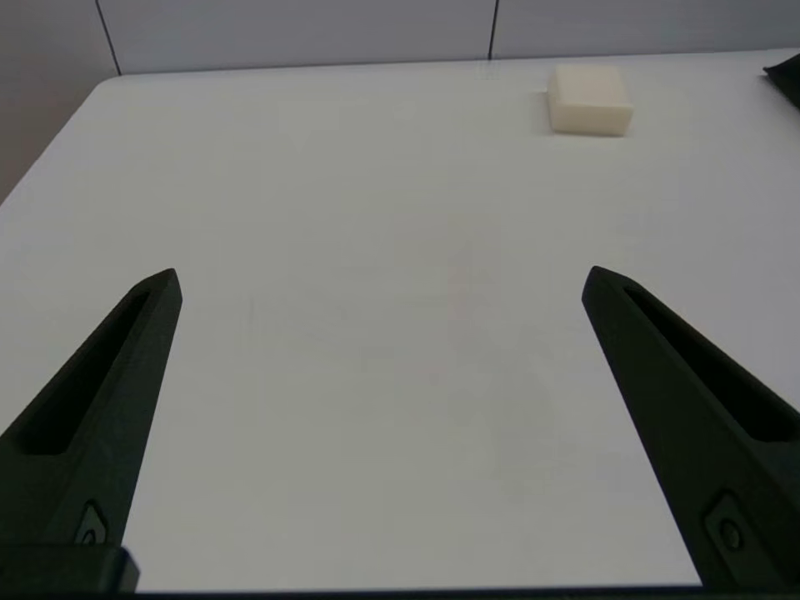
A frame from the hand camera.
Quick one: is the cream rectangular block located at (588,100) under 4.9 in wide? Yes.
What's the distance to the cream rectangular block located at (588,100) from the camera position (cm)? Somewhere near 43.7 cm.
